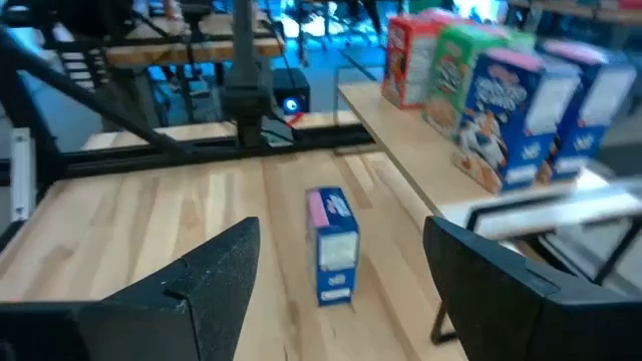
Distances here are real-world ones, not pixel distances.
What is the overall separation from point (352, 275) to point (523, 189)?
194mm

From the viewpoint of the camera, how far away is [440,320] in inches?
12.77

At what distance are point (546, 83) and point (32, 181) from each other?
2.339 ft

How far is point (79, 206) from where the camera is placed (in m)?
0.535

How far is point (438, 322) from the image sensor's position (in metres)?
0.327

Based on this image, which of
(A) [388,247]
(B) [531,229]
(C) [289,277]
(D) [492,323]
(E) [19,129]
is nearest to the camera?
(D) [492,323]

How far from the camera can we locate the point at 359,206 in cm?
53.6

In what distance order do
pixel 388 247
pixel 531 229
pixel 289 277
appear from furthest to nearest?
pixel 388 247
pixel 289 277
pixel 531 229

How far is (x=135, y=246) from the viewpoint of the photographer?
0.461 m

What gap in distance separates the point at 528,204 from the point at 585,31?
11.482 feet

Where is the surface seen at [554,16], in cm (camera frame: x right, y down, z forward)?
(224.7, -153.2, 306.0)

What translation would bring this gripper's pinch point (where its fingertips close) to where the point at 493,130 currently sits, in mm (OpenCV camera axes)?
(153, -62, 194)

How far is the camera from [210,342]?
0.068 m

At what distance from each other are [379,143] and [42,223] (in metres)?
0.526

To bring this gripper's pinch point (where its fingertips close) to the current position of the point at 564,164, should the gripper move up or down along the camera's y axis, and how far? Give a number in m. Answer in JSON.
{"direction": "up", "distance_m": 0.031}

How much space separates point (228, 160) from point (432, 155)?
0.417 m

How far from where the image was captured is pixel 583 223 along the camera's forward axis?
283mm

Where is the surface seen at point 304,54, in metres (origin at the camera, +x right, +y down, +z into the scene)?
(-0.153, -1.380, 3.649)

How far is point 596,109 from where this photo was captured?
28.7cm

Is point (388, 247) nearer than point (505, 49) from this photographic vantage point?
No

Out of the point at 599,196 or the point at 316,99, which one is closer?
the point at 599,196

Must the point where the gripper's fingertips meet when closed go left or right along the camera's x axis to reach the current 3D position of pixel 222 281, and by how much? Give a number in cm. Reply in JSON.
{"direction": "left", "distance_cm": 3.2}

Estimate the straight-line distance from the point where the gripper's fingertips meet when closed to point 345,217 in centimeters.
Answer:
22.0

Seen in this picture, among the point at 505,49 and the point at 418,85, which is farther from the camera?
the point at 418,85

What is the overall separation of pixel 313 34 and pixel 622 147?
3051mm

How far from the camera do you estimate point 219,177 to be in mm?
604

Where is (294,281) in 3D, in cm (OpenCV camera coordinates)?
(-3.0, 13.1, 41.2)
